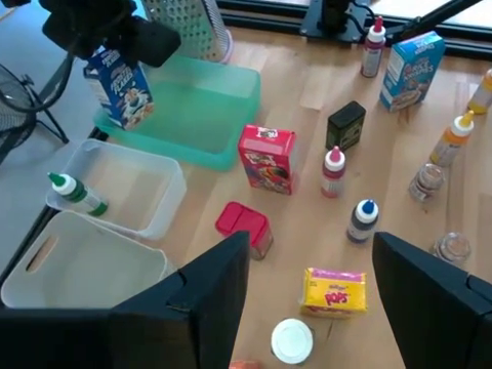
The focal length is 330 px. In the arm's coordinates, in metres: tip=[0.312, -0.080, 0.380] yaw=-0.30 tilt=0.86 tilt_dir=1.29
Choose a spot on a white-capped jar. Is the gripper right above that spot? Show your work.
White-capped jar: at (292, 338)
Spot straight below the gripper: (298, 333)
Error right in the picture ≈ -0.007 m
Error up in the picture ≈ -0.005 m
Picture right, in the arm's axes = (cos(yaw), sin(yaw)) = (cos(-0.30), sin(-0.30)) = (0.955, -0.296)
Picture up, in the arm's axes = (-sin(yaw), cos(yaw)) = (0.296, 0.955)
Move = error right × picture right + error up × picture up = -0.007 × (0.955, -0.296) + (-0.005) × (0.296, 0.955) = (-0.008, -0.003) m
Target = tip + move = (0.312, -0.080) + (-0.008, -0.003) = (0.304, -0.083) m
Length of the move = √((-0.008)² + (-0.003)²) = 0.009 m
Lined up (within 0.02 m)? 0.009 < 0.02, so yes
